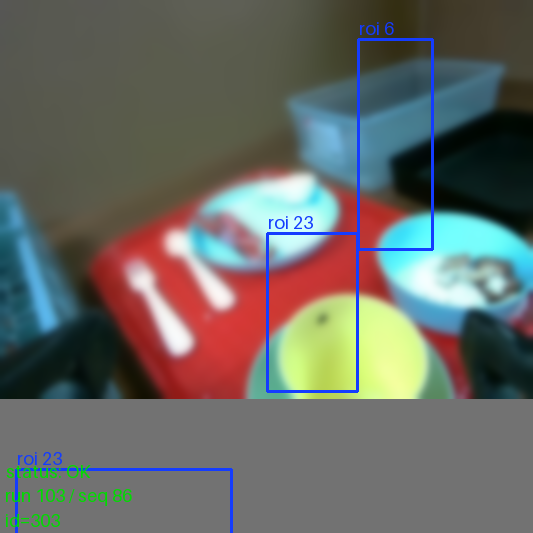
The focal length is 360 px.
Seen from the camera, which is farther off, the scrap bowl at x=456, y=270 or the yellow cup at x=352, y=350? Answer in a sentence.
The scrap bowl is more distant.

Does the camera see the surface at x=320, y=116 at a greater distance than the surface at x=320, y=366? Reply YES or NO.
YES

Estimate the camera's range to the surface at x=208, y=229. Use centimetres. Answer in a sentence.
I'd estimate 43.4 cm.

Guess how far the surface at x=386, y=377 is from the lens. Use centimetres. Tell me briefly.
Around 22.2 cm.

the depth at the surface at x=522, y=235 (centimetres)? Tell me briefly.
34.7 cm from the camera.

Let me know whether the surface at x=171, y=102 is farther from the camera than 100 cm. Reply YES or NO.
NO

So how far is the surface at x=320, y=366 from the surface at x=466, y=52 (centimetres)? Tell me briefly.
About 90.4 cm, straight-line.

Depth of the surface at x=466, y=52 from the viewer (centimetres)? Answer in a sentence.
The camera is 84.7 cm from the surface at x=466, y=52.

